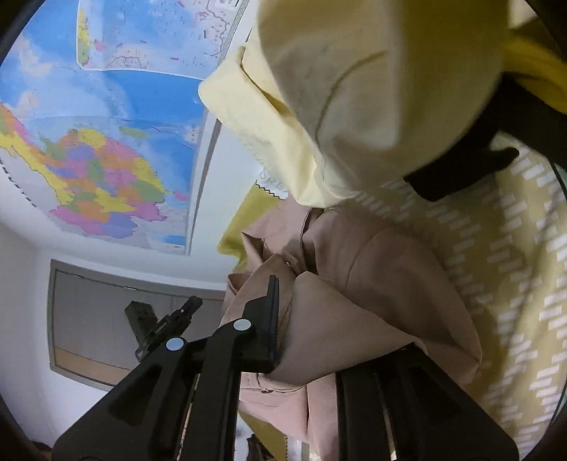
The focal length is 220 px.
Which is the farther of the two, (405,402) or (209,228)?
(209,228)

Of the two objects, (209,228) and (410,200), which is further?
(209,228)

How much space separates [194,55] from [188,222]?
43.5 cm

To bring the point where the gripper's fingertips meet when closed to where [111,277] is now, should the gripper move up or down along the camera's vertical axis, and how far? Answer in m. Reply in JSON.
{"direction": "down", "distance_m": 0.266}

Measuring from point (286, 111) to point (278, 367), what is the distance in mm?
120

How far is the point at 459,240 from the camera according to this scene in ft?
0.330

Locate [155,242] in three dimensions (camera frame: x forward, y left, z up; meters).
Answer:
(0.663, 0.446, -0.028)

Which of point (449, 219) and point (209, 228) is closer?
point (449, 219)

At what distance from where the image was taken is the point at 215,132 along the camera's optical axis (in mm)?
256

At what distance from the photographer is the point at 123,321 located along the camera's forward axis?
1.110 metres

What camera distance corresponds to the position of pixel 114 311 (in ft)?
3.616

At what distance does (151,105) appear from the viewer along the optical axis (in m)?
0.193

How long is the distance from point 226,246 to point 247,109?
55.8cm

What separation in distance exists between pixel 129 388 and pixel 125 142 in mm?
327

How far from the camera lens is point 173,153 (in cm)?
28.2

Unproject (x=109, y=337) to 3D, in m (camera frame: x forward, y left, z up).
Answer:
(1.022, 1.209, -0.714)

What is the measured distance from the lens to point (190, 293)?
1.363m

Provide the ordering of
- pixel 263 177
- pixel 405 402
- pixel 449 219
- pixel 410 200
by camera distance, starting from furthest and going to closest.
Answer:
1. pixel 263 177
2. pixel 410 200
3. pixel 449 219
4. pixel 405 402

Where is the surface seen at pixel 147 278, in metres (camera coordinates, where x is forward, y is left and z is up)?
(1.264, 0.932, -0.304)

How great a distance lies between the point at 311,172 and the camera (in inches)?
4.36

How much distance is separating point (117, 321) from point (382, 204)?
1.655 m

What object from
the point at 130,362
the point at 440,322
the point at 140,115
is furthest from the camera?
the point at 130,362

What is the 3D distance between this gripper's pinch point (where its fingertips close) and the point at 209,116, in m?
0.224

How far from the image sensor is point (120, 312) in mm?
1120

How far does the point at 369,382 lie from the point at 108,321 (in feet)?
5.544

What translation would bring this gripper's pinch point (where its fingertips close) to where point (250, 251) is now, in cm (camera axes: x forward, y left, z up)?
(22.0, 5.6, 0.8)

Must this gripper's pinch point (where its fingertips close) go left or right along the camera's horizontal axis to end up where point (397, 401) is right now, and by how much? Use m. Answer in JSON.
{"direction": "right", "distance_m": 0.034}
